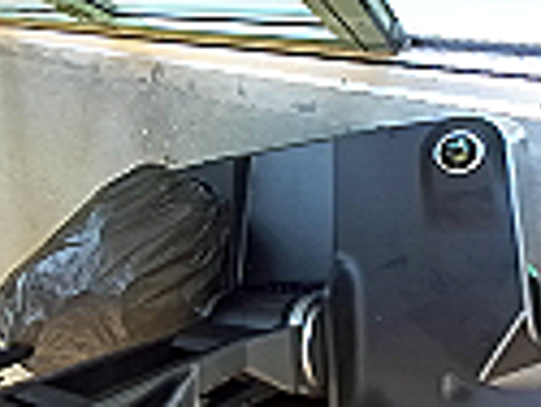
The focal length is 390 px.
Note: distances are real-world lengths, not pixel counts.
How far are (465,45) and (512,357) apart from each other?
571mm

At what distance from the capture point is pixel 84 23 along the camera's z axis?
141.0cm

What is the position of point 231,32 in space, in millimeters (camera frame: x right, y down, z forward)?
(-104, -458, 1044)

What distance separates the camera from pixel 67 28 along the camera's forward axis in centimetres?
146.9

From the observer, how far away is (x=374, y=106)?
32.29 inches

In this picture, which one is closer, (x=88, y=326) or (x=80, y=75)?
(x=88, y=326)

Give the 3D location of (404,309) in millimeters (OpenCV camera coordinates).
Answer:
(174, 138, 510)

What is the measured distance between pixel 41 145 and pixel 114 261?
1.273 metres

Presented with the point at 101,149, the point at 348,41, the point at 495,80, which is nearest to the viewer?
the point at 495,80

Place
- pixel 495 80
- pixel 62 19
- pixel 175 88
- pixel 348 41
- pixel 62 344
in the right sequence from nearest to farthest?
pixel 62 344 → pixel 495 80 → pixel 348 41 → pixel 175 88 → pixel 62 19

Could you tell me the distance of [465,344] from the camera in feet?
1.542

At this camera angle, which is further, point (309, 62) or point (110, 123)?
point (110, 123)

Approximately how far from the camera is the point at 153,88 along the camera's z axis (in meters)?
1.191

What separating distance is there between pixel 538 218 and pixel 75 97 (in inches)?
56.40

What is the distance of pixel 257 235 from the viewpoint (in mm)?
701

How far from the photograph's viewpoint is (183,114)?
1116 millimetres

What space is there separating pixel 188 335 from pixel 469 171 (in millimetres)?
410

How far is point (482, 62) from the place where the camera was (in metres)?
0.730

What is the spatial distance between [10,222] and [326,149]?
146.9 cm

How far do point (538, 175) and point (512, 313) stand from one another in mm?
345

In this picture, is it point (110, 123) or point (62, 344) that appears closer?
point (62, 344)

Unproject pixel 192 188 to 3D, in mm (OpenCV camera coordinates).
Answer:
(-114, -22, 570)

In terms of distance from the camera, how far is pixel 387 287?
0.525 m
